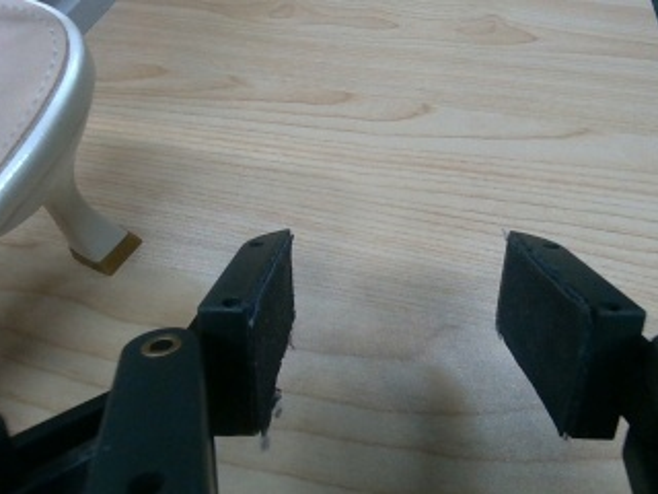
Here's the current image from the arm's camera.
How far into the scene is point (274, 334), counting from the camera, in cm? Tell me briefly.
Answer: The depth of point (274, 334) is 8.6 cm.
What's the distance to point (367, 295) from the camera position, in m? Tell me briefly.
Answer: Point (367, 295) has a depth from the camera of 0.138 m.
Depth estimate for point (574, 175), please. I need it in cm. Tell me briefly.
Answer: The estimated depth of point (574, 175) from the camera is 16.3 cm.
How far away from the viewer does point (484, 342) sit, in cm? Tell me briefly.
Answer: Point (484, 342) sits 12.8 cm from the camera.
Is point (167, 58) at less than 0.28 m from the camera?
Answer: Yes.
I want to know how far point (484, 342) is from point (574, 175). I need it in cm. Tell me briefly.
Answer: A straight line from point (484, 342) to point (574, 175) would be 8.0 cm long.
